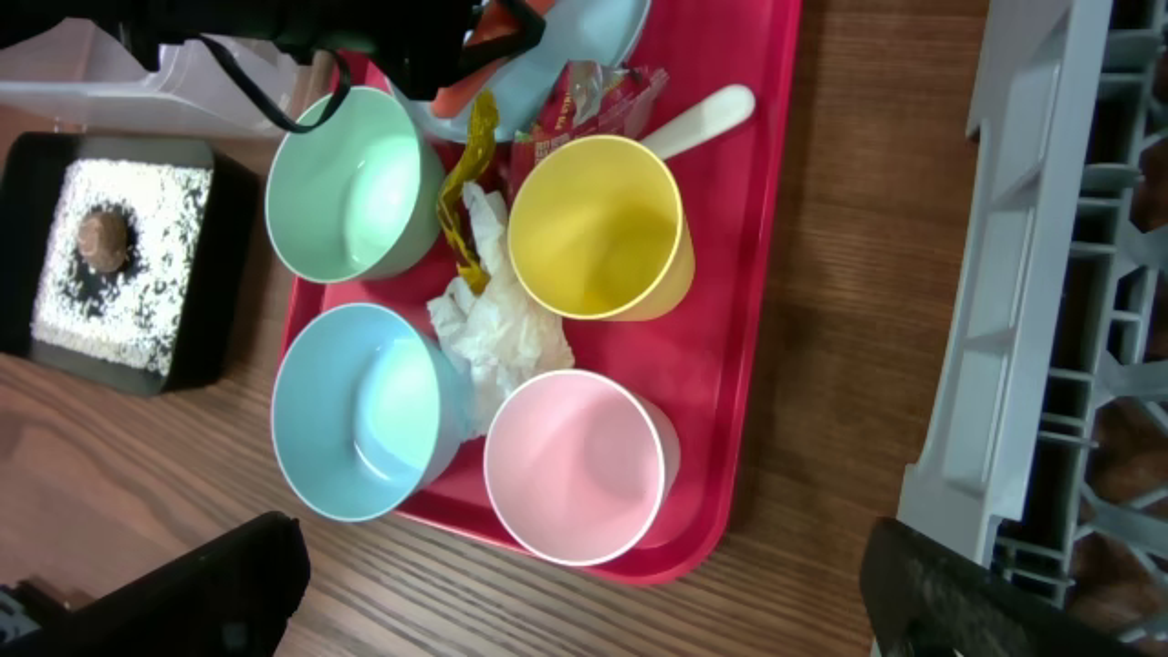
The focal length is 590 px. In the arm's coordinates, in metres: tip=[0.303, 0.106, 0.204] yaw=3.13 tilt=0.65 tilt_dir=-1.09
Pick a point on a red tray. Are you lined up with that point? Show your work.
Red tray: pixel (679, 356)
Spot straight below the gripper: (722, 456)
Error right in the image ~ -0.023 m
Error up in the image ~ 0.049 m
Image right, in the arm's axes = (cos(yaw), sin(yaw)) = (cos(3.13), sin(3.13)) = (-1.000, 0.012)
Image up, in the arm's axes = (-sin(yaw), cos(yaw)) = (-0.012, -1.000)
Move = error right * image right + error up * image up = -0.023 * (-1.000, 0.012) + 0.049 * (-0.012, -1.000) = (0.022, -0.049) m
Goal = tip + move = (0.303, 0.106) + (0.022, -0.049) = (0.325, 0.057) m
Distance to move = sqrt(0.022**2 + (-0.049)**2) = 0.054 m
Lined up (within 0.02 m)? 0.054 >= 0.02, so no
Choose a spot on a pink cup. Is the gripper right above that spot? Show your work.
Pink cup: pixel (581, 457)
Spot straight below the gripper: (722, 456)
Error right in the image ~ -0.072 m
Error up in the image ~ -0.003 m
Image right, in the arm's axes = (cos(yaw), sin(yaw)) = (cos(3.13), sin(3.13)) = (-1.000, 0.012)
Image up, in the arm's axes = (-sin(yaw), cos(yaw)) = (-0.012, -1.000)
Move = error right * image right + error up * image up = -0.072 * (-1.000, 0.012) + (-0.003) * (-0.012, -1.000) = (0.072, 0.002) m
Goal = tip + move = (0.303, 0.106) + (0.072, 0.002) = (0.375, 0.108) m
Distance to move = sqrt(0.072**2 + 0.002**2) = 0.072 m
Lined up (within 0.02 m)? 0.072 >= 0.02, so no
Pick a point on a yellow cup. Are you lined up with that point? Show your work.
Yellow cup: pixel (597, 234)
Spot straight below the gripper: (722, 456)
Error right in the image ~ -0.058 m
Error up in the image ~ 0.110 m
Image right, in the arm's axes = (cos(yaw), sin(yaw)) = (cos(3.13), sin(3.13)) = (-1.000, 0.012)
Image up, in the arm's axes = (-sin(yaw), cos(yaw)) = (-0.012, -1.000)
Move = error right * image right + error up * image up = -0.058 * (-1.000, 0.012) + 0.110 * (-0.012, -1.000) = (0.057, -0.111) m
Goal = tip + move = (0.303, 0.106) + (0.057, -0.111) = (0.360, -0.005) m
Distance to move = sqrt(0.057**2 + (-0.111)**2) = 0.125 m
Lined up (within 0.02 m)? 0.125 >= 0.02, so no
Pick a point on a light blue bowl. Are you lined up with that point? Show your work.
Light blue bowl: pixel (371, 398)
Spot straight below the gripper: (722, 456)
Error right in the image ~ -0.220 m
Error up in the image ~ 0.027 m
Image right, in the arm's axes = (cos(yaw), sin(yaw)) = (cos(3.13), sin(3.13)) = (-1.000, 0.012)
Image up, in the arm's axes = (-sin(yaw), cos(yaw)) = (-0.012, -1.000)
Move = error right * image right + error up * image up = -0.220 * (-1.000, 0.012) + 0.027 * (-0.012, -1.000) = (0.220, -0.030) m
Goal = tip + move = (0.303, 0.106) + (0.220, -0.030) = (0.523, 0.076) m
Distance to move = sqrt(0.220**2 + (-0.030)**2) = 0.222 m
Lined up (within 0.02 m)? 0.222 >= 0.02, so no
